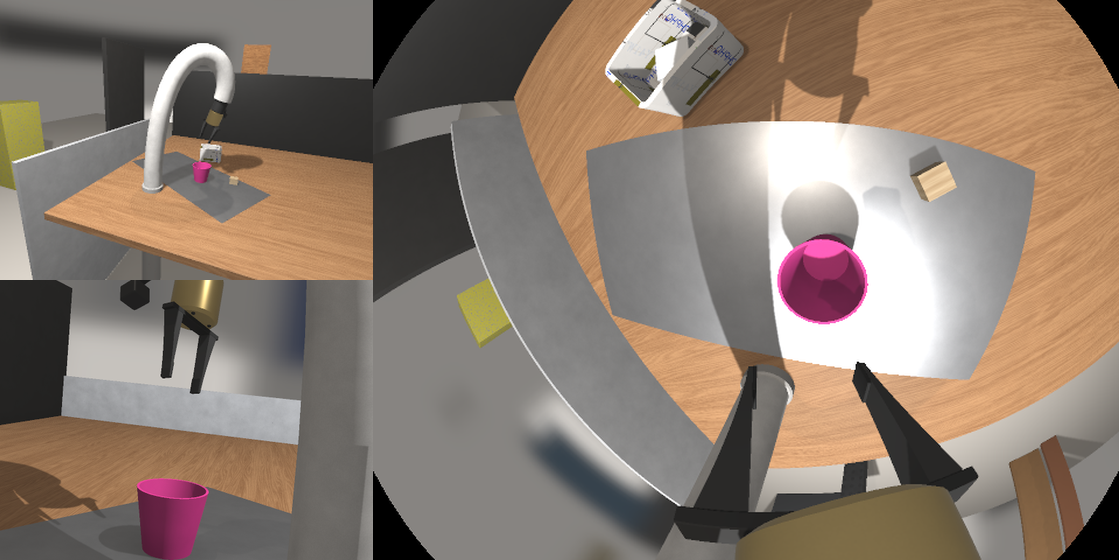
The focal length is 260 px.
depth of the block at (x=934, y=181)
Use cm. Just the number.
20.1
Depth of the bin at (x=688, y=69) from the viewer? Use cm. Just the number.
20.2
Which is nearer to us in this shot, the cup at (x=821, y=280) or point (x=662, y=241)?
cup at (x=821, y=280)
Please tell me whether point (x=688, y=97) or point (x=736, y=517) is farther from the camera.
point (x=688, y=97)
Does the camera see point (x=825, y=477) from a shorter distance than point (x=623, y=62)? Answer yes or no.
no
